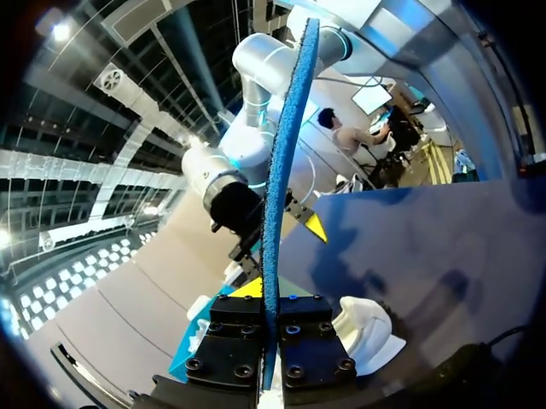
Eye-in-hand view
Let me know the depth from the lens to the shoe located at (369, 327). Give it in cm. I'd say 15.0 cm.
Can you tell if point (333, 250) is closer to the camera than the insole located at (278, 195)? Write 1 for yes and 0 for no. 0
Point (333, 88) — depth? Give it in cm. Its depth is about 204.8 cm.
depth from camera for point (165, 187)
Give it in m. 6.893 m.
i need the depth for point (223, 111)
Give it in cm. The camera is 650.7 cm from point (223, 111).
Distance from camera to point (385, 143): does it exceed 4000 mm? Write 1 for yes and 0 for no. 0
